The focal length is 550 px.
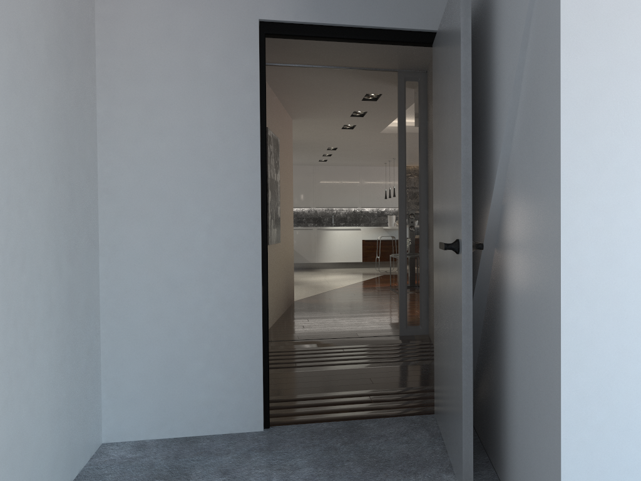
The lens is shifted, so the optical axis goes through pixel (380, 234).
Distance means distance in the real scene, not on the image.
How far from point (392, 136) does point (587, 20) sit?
7.68 metres

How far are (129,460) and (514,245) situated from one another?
6.38ft

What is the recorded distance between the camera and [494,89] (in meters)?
2.12

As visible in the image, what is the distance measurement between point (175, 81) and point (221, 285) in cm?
103

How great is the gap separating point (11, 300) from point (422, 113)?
403 centimetres

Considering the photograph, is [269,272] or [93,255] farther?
[269,272]

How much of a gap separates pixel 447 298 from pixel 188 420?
1435mm

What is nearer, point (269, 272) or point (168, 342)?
point (168, 342)

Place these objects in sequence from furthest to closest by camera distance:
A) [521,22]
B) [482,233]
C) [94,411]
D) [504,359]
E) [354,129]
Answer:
[354,129] > [94,411] > [482,233] > [504,359] > [521,22]

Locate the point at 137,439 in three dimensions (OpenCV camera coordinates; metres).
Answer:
(-1.20, 1.00, 2.70)

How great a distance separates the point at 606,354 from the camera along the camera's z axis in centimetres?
151

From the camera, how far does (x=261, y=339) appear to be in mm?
2810

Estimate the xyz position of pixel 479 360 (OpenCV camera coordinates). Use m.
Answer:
(0.48, 0.61, 2.69)

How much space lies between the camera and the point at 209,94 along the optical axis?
2739mm

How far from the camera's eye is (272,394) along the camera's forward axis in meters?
3.43

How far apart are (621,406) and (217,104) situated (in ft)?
7.30

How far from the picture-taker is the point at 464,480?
211 cm

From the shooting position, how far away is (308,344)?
4872mm

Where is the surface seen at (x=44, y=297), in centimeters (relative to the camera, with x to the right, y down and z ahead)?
(-123, 23, 201)

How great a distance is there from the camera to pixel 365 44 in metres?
4.43

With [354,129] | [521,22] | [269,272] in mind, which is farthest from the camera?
[354,129]

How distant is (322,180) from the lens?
13462 millimetres

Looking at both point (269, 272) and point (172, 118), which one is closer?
point (172, 118)
